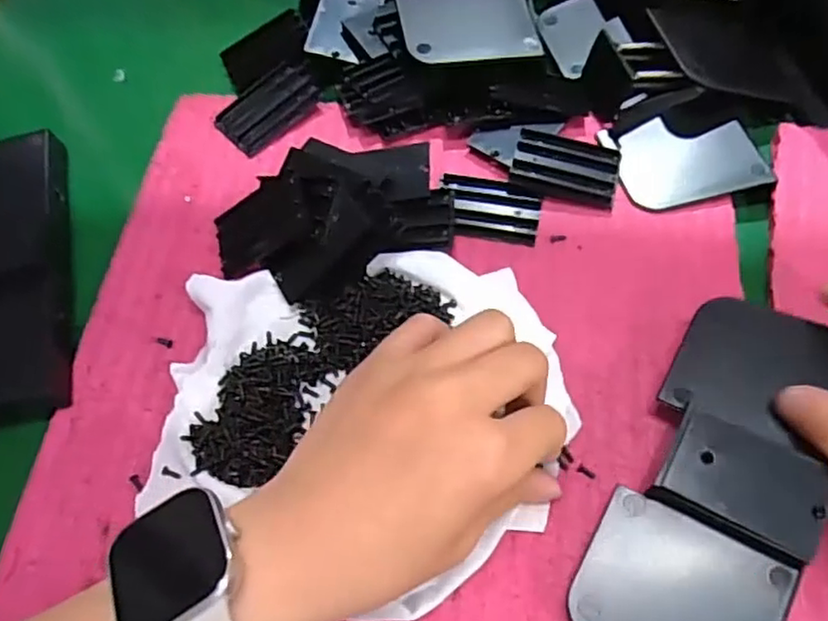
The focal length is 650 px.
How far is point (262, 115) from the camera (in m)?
0.367
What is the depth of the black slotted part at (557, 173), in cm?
33.9
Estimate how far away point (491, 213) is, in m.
0.329
